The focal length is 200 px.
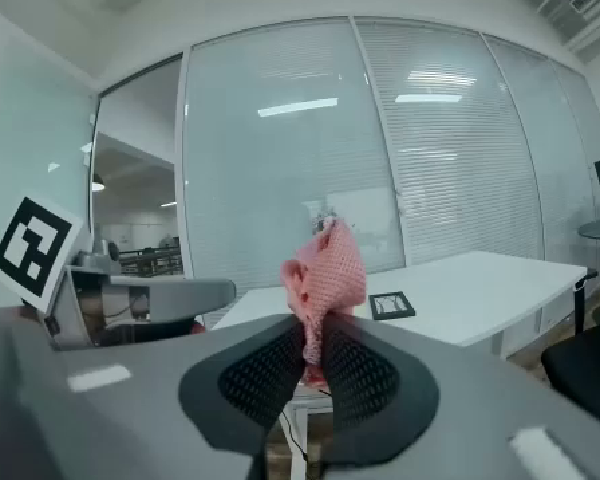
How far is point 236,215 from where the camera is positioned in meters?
0.967

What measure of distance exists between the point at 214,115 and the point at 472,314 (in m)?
1.350

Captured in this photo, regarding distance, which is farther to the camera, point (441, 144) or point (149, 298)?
point (441, 144)

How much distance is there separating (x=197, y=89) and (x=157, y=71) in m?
0.549

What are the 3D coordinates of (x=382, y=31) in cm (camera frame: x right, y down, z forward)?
(50.6, -129.7, 81.6)

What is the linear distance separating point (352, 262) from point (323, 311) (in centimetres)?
3.0

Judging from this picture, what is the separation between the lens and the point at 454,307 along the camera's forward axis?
0.435m

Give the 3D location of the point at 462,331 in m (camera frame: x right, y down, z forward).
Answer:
(0.331, 0.202, 0.336)

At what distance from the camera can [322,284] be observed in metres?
0.105

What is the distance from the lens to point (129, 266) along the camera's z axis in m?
1.783

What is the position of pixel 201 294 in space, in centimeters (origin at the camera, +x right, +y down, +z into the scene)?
(-7.8, 4.4, 15.4)

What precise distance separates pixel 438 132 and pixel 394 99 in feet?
0.970

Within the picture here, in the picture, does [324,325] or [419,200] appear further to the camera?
[419,200]

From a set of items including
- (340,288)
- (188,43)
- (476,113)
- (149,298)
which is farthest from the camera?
(188,43)

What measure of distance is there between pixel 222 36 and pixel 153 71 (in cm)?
59.8

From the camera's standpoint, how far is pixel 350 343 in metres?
0.084

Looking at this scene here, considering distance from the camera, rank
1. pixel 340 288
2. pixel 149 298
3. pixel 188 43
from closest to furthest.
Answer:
pixel 340 288, pixel 149 298, pixel 188 43

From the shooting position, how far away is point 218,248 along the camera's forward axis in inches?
38.81

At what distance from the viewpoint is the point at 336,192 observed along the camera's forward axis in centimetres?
91.8

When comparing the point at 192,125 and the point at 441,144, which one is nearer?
the point at 441,144

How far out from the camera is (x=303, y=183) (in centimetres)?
92.8

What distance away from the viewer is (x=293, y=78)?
89.1cm

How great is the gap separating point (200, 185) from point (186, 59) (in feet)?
2.975
